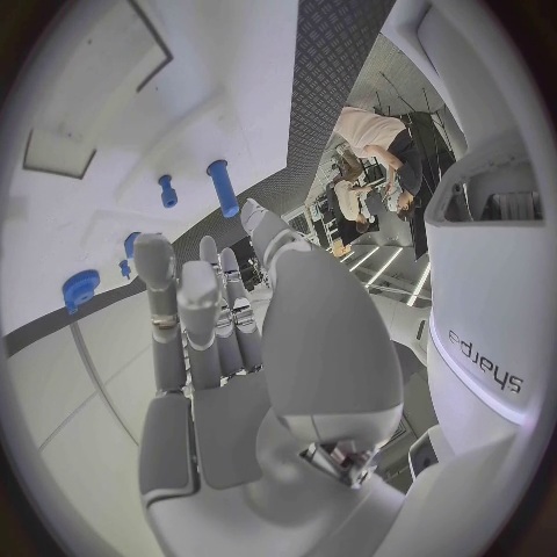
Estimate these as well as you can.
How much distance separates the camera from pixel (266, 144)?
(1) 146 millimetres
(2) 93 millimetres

1

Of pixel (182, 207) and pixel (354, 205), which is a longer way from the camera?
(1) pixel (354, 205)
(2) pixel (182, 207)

1

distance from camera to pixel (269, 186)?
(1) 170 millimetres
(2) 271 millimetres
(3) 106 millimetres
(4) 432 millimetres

2

